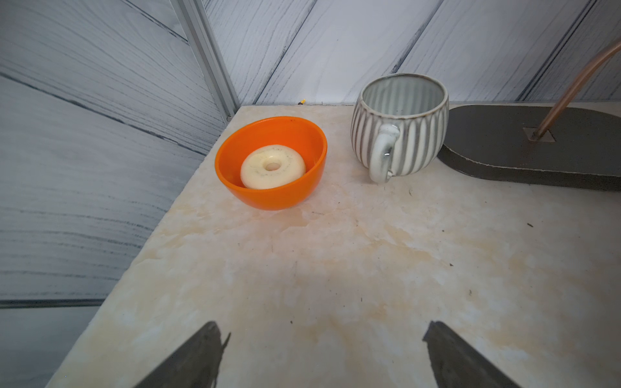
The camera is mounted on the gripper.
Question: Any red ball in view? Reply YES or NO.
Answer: NO.

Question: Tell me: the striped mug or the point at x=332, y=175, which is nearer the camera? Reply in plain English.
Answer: The striped mug is nearer.

